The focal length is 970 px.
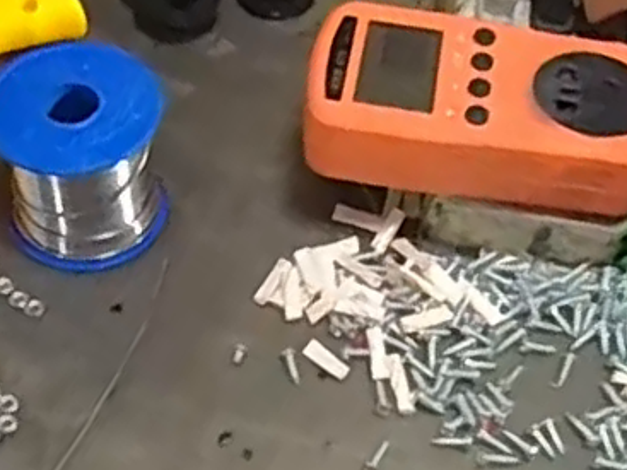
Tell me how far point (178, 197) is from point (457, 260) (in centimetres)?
11.4

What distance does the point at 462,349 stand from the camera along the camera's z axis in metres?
0.36

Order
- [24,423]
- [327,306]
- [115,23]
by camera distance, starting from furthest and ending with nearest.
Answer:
[115,23]
[327,306]
[24,423]

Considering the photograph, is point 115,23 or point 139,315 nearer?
point 139,315

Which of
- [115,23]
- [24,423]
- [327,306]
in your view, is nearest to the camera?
[24,423]

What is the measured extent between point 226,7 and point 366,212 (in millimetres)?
139

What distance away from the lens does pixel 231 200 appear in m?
0.40

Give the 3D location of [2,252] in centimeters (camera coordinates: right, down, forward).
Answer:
(-12.2, 0.7, 37.1)

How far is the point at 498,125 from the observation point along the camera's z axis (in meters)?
0.34

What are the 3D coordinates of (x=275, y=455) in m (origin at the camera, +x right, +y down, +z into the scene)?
(-0.013, 0.077, 0.334)

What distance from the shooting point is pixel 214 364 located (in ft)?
1.16

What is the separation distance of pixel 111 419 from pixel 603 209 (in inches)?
7.55

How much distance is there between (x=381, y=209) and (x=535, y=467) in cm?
12.0

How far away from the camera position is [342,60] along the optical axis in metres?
0.36

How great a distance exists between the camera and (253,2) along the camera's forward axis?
471mm

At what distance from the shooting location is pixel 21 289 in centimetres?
36.4

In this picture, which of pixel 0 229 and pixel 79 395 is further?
pixel 0 229

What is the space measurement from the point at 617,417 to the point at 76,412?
0.19 m

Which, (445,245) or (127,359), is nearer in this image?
(127,359)

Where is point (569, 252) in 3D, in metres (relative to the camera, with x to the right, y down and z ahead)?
(0.098, 0.007, 0.380)

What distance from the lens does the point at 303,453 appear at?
0.34m

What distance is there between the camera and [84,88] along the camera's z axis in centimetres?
34.6
